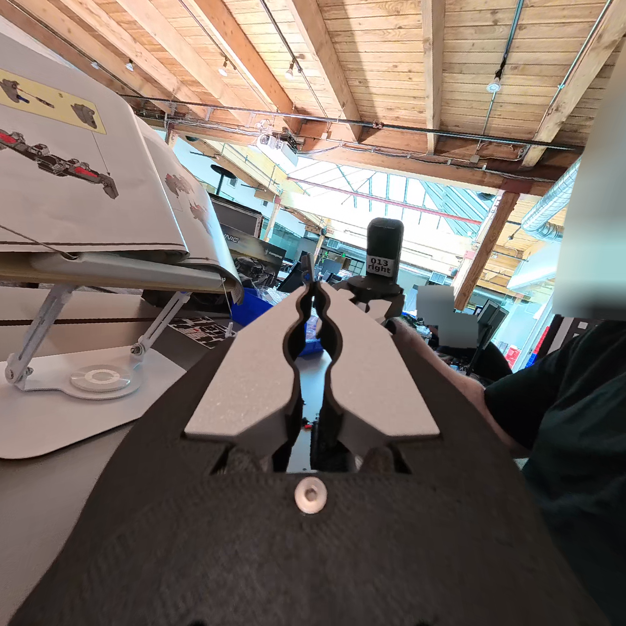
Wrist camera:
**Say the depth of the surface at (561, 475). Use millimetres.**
approx. 248 mm

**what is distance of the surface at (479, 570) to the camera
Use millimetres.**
approx. 41 mm

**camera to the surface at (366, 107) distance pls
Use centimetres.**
approx. 388.7 cm

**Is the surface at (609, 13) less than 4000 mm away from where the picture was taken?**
yes

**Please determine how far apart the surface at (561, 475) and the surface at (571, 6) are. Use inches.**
approx. 135.2 in

